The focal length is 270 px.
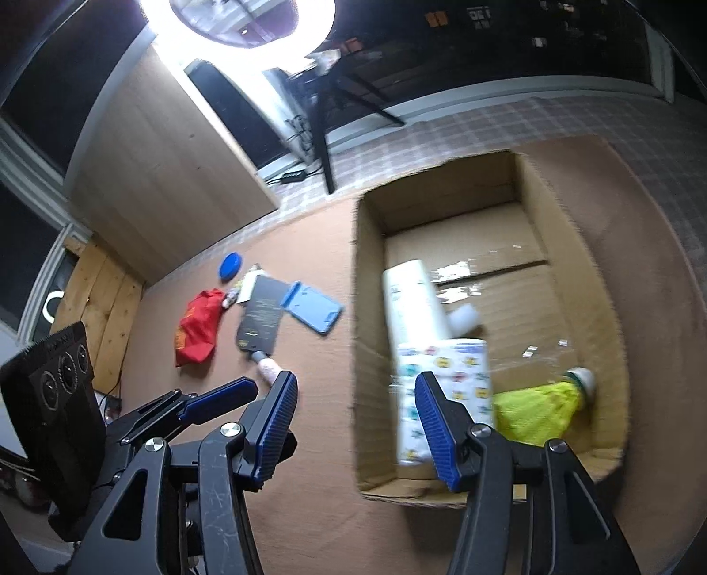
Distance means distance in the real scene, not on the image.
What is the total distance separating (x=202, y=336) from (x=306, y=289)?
0.577ft

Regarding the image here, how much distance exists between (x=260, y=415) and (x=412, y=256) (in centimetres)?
21.8

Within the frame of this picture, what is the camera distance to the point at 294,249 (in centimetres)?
36.7

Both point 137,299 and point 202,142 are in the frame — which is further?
point 137,299

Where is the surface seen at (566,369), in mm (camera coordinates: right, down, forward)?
(157, 46, 153)

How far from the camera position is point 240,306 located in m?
0.35

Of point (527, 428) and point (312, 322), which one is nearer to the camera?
point (527, 428)

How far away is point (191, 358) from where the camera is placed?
33.3 centimetres

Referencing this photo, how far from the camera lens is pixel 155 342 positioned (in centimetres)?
50.0

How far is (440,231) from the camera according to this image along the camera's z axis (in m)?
0.26

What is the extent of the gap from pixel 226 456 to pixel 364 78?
1.779ft

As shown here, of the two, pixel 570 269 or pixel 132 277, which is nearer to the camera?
pixel 570 269

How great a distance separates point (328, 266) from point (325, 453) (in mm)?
205

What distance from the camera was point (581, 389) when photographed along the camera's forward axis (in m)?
0.12

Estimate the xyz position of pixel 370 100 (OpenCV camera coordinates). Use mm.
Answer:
(29, -381, 399)

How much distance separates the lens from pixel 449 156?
31.3 cm

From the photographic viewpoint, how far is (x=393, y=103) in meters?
0.41
